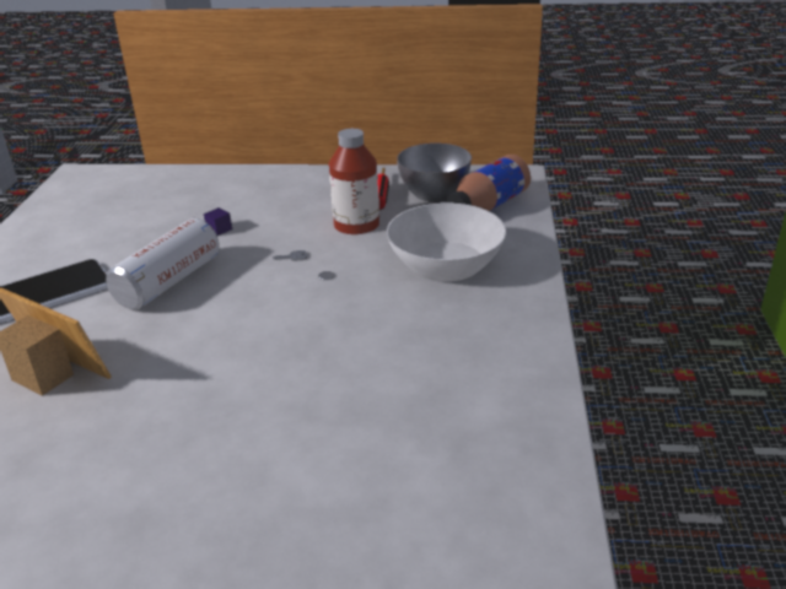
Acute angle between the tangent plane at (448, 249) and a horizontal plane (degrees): 0
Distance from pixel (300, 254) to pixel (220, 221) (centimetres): 12.4
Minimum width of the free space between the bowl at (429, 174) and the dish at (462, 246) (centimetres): 7.1
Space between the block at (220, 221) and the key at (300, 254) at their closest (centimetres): 9.8
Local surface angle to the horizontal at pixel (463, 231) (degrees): 54
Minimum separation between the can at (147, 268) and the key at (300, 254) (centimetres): 6.3
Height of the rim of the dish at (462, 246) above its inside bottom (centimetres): 4.0
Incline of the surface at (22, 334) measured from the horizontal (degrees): 0
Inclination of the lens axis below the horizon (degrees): 33
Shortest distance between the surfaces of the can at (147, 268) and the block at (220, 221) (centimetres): 4.4
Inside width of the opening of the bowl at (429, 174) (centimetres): 9.6
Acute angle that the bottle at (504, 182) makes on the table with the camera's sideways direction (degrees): 47
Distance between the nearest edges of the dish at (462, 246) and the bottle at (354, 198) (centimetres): 5.3
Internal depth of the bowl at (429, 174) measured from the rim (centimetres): 4.9
